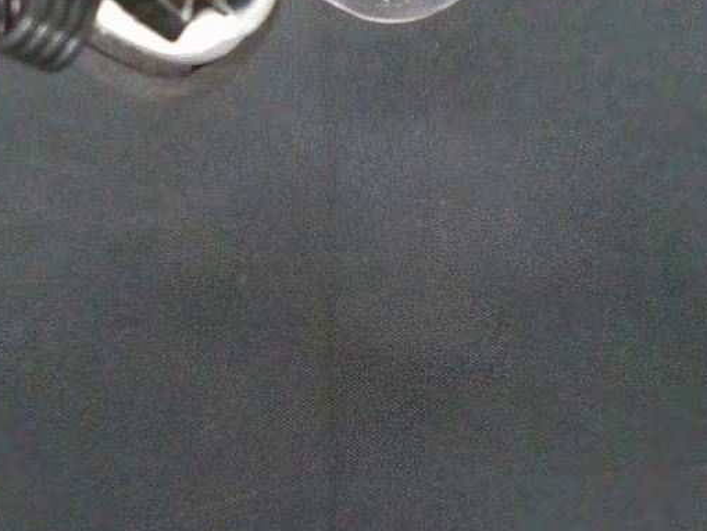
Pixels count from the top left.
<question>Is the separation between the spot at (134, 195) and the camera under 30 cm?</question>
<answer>Yes</answer>
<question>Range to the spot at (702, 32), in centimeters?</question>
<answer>25.6</answer>
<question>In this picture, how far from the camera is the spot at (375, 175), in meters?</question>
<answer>0.221</answer>
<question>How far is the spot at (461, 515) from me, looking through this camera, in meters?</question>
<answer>0.194</answer>
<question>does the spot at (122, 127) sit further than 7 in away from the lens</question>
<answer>Yes</answer>
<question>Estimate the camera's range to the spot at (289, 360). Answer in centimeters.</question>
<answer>20.0</answer>
